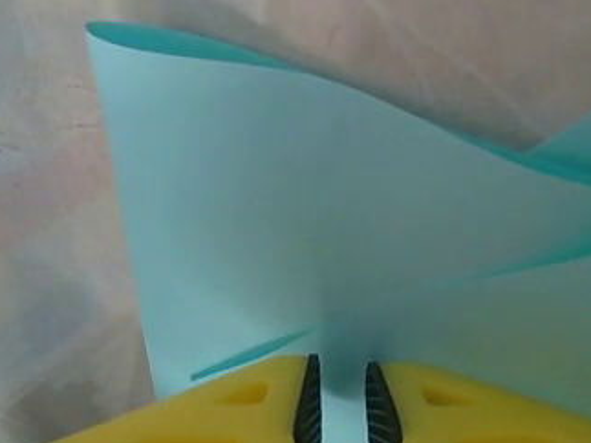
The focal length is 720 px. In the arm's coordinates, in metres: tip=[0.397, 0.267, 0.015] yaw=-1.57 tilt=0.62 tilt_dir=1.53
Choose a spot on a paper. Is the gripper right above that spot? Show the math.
Paper: pixel (365, 229)
Going straight down, the gripper lands at: (357, 381)
Error right in the picture ≈ 0.001 m
Error up in the picture ≈ 0.024 m
Picture right, in the arm's axes = (cos(yaw), sin(yaw)) = (cos(-1.57), sin(-1.57)) = (0.001, -1.000)
Picture up, in the arm's axes = (-sin(yaw), cos(yaw)) = (1.000, 0.001)
Move = error right × picture right + error up × picture up = 0.001 × (0.001, -1.000) + 0.024 × (1.000, 0.001) = (0.024, -0.001) m
Goal = tip + move = (0.397, 0.267) + (0.024, -0.001) = (0.421, 0.266) m
Length of the move = √(0.024² + (-0.001)²) = 0.024 m
Lined up (within 0.02 m)? 0.024 ≥ 0.02, so no
